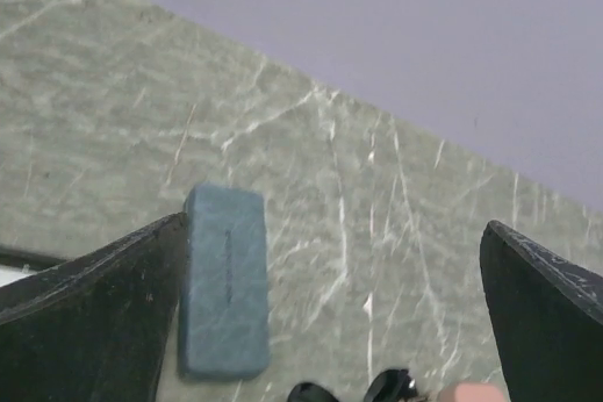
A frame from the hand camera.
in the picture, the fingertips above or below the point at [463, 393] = above
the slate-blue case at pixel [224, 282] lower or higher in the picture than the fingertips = lower
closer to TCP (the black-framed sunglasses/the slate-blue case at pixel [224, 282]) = slate-blue case
